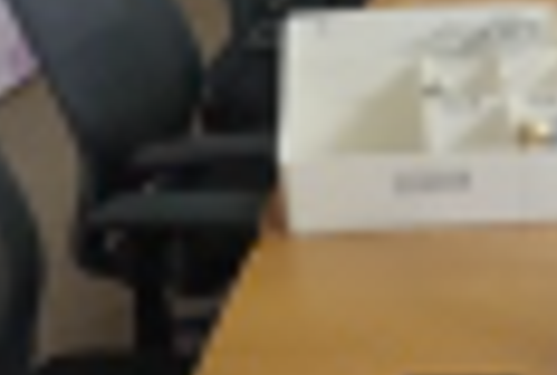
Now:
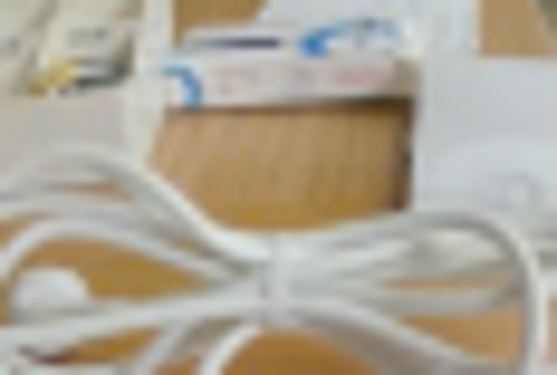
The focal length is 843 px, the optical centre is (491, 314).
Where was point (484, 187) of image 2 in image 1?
out of view
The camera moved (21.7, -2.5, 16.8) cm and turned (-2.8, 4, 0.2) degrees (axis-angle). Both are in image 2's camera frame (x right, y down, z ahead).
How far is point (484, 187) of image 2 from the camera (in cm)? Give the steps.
Match in image 1: out of view, so can't triangulate
Depth by eye ≈ 36.1 cm
